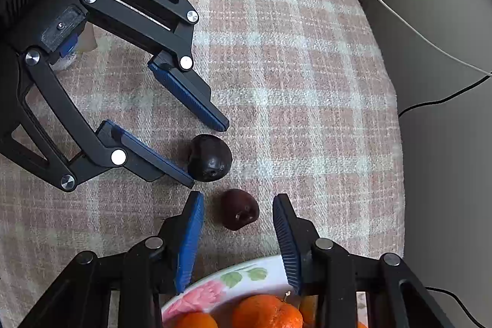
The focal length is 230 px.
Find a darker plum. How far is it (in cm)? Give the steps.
Location: (210, 157)
Edges: (207, 182), (214, 135)
Apparent span = √((214 − 207)² + (182 − 135)²) = 48 px
Real span ≈ 2.6 cm
Distance = focal length × real span ÷ apparent span = 230 × 2.6 ÷ 48 = 12.5 cm
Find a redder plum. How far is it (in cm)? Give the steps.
Location: (240, 209)
Edges: (227, 189), (245, 225)
Apparent span = √((245 − 227)² + (225 − 189)²) = 40 px
Real span ≈ 2.3 cm
Distance = focal length × real span ÷ apparent span = 230 × 2.3 ÷ 40 = 13.2 cm
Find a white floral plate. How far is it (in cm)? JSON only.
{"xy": [226, 280], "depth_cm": 10.5}
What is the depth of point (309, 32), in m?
0.17
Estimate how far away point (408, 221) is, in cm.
24.9
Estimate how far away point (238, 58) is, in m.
0.16
